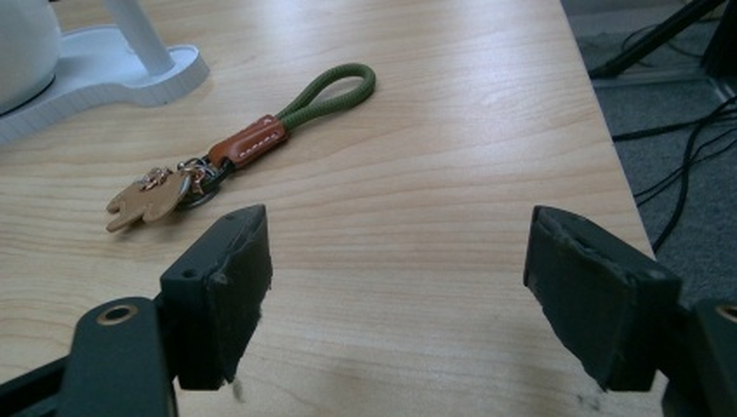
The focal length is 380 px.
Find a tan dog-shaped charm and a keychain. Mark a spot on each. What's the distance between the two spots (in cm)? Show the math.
Tan dog-shaped charm: at (152, 195), depth ≈ 18.2 cm
Keychain: at (183, 188), depth ≈ 17.3 cm
Offset across the image ≈ 2.0 cm
Depth offset = 18.2 − 17.3 = 0.9 cm
Distance = √(offset across the image² + depth offset²) = √(2.0² + 0.9²) = 2.2 cm
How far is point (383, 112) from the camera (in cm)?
20.5
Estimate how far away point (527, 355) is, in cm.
11.0
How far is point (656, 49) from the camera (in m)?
1.13
